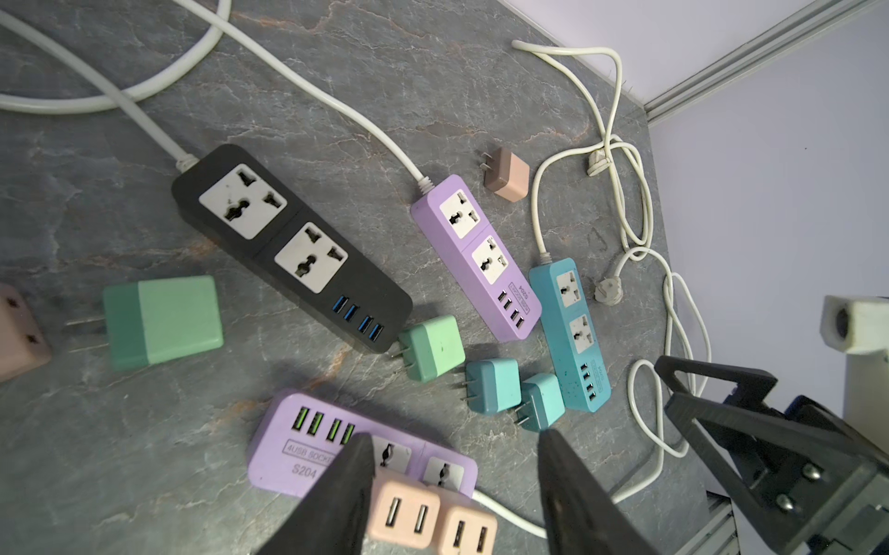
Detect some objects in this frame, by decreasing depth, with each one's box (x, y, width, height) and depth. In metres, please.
- blue power strip: [529, 258, 82, 154], 0.341 m
- teal charger: [517, 373, 48, 59], 0.306 m
- purple power strip: [411, 175, 131, 168], 0.286 m
- teal charger: [465, 358, 56, 57], 0.277 m
- green charger: [398, 315, 67, 68], 0.251 m
- black power strip: [172, 144, 241, 209], 0.189 m
- purple power strip: [248, 390, 230, 107], 0.188 m
- green charger: [103, 276, 121, 94], 0.163 m

